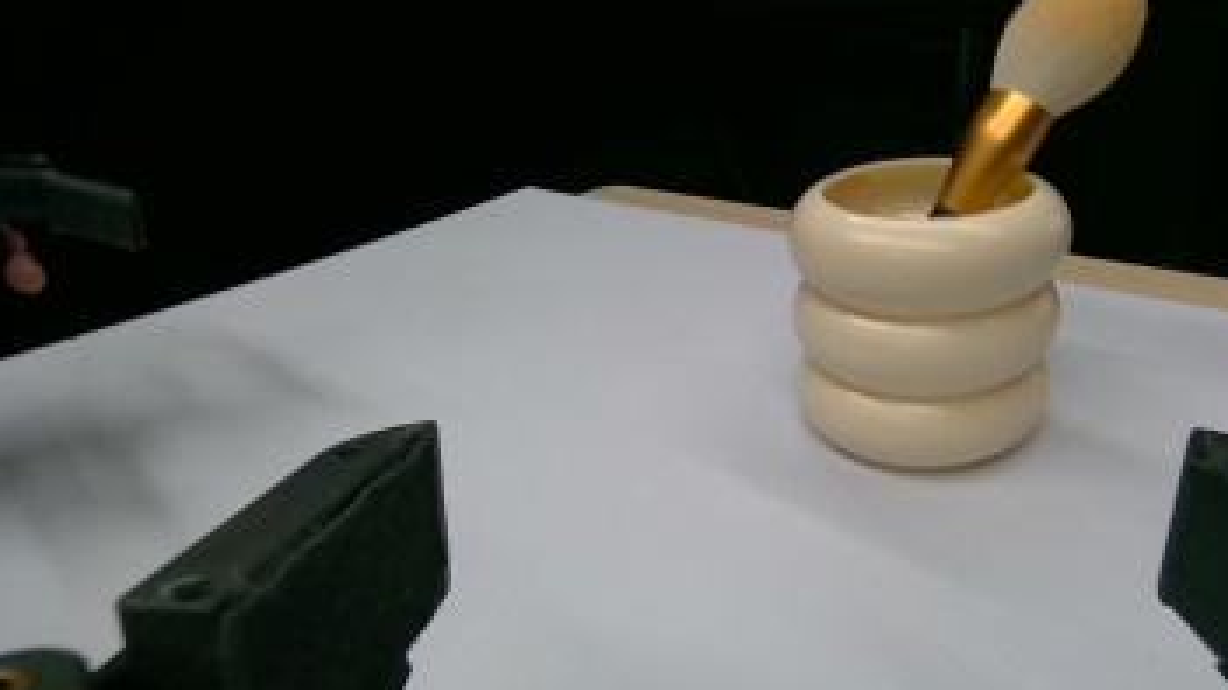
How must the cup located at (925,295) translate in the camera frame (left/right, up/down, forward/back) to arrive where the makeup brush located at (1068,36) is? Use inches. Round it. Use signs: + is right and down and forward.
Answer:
2, -4, 0
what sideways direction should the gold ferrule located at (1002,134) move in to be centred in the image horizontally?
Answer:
left
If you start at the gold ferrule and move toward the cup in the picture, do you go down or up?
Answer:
down
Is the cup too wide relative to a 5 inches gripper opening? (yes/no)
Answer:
no
